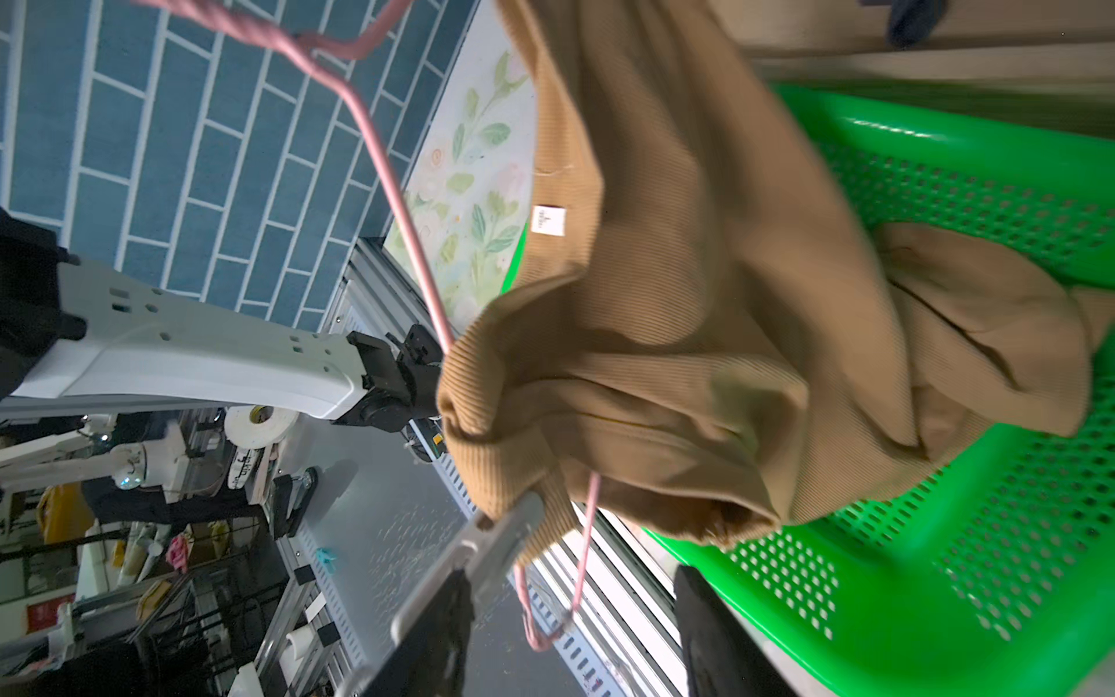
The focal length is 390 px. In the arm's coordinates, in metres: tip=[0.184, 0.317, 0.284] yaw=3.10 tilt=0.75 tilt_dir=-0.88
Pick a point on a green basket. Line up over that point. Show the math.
Green basket: at (938, 591)
Going straight down, the gripper lands at: (741, 449)
Gap right in the picture ≈ 0.112 m
Gap up in the picture ≈ -0.067 m
Picture right, in the arm's axes = (cos(yaw), sin(yaw)) = (cos(3.10), sin(3.10)) = (-0.999, 0.042)
Picture up, in the arm's axes = (-sin(yaw), cos(yaw)) = (-0.042, -0.999)
Move = gap right × picture right + gap up × picture up = 0.112 × (-0.999, 0.042) + (-0.067) × (-0.042, -0.999) = (-0.109, 0.072) m
New position = tip + move = (0.184, 0.317) + (-0.109, 0.072) = (0.075, 0.389) m
Distance to move = √((-0.109)² + 0.072²) = 0.131 m
Lined up before moving (within 0.02 m)? 0.131 ≥ 0.02, so no
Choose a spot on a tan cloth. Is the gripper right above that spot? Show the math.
Tan cloth: at (702, 352)
Going straight down, the gripper lands at: (741, 449)
Gap right in the picture ≈ 0.012 m, ignoring height (the point only appears left of the landing spot because of the viewpoint)
Gap up in the picture ≈ 0.060 m
Picture right, in the arm's axes = (cos(yaw), sin(yaw)) = (cos(3.10), sin(3.10)) = (-0.999, 0.042)
Picture up, in the arm's axes = (-sin(yaw), cos(yaw)) = (-0.042, -0.999)
Move = gap right × picture right + gap up × picture up = 0.012 × (-0.999, 0.042) + 0.060 × (-0.042, -0.999) = (-0.015, -0.059) m
New position = tip + move = (0.184, 0.317) + (-0.015, -0.059) = (0.169, 0.258) m
Distance to move = √((-0.015)² + (-0.059)²) = 0.061 m
Lined up (within 0.02 m)? 0.061 ≥ 0.02, so no
